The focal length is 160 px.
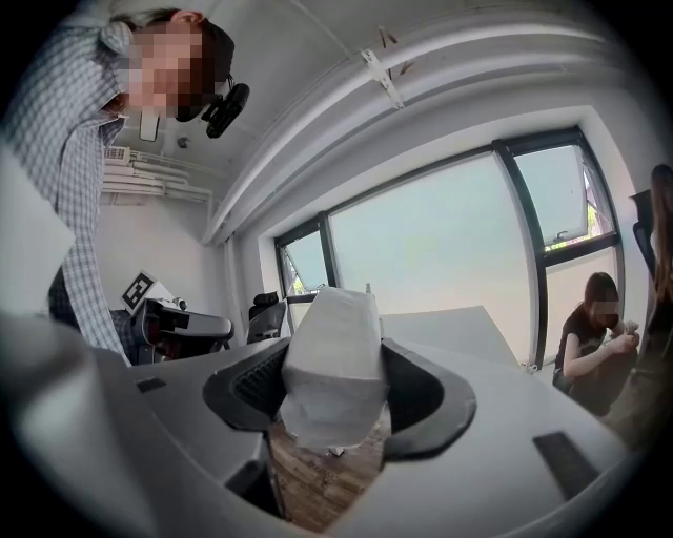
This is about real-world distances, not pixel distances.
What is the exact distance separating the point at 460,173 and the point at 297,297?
206.0cm

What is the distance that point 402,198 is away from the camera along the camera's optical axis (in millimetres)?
1217

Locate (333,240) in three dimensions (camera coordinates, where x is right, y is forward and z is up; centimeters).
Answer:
(-4.2, 160.8, 26.3)

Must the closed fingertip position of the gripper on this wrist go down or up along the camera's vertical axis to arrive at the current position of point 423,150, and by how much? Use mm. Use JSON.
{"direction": "up", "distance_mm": 804}

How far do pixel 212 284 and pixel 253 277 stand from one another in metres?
0.848

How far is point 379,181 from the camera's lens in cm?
117.8

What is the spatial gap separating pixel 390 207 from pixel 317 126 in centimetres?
84.2

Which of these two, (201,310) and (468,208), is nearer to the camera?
(468,208)

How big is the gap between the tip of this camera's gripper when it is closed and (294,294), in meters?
2.125

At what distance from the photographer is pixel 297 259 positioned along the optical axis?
209.8 cm

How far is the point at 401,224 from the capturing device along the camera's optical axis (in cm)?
124.4

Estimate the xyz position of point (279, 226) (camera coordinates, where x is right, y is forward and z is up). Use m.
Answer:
(-0.664, 1.710, 0.445)

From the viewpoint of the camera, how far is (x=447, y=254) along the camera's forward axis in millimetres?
1056

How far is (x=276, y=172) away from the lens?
1.111 meters

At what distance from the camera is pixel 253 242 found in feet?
6.432

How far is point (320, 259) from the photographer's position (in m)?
1.869

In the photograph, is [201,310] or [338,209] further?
[201,310]

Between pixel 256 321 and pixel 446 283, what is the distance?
184.9 centimetres

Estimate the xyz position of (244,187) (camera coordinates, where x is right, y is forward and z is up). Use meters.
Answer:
(-0.802, 1.172, 0.672)

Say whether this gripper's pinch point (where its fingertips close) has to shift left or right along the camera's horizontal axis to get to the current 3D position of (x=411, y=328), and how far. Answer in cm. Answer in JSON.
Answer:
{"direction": "right", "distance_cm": 35.0}

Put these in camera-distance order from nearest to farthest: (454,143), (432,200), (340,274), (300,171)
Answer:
(454,143) → (432,200) → (300,171) → (340,274)

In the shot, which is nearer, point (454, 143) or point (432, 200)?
point (454, 143)

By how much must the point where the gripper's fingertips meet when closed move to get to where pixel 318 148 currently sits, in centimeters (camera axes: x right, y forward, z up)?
(-13.0, 84.3, 86.2)

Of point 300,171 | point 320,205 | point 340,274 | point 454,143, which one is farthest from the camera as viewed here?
point 340,274

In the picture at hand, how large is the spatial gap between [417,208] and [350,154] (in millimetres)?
674

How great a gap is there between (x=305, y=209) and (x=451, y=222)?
125.3 centimetres

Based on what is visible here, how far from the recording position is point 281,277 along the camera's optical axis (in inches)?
81.03
